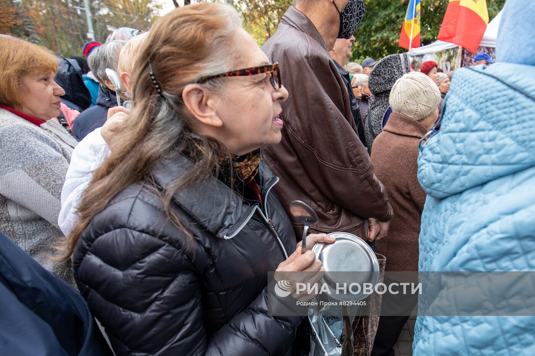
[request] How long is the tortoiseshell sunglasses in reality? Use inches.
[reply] My estimate is 6.1 in.
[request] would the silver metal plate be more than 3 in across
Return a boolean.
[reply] True
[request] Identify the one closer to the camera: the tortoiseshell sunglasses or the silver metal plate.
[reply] Pretty sure it's the tortoiseshell sunglasses.
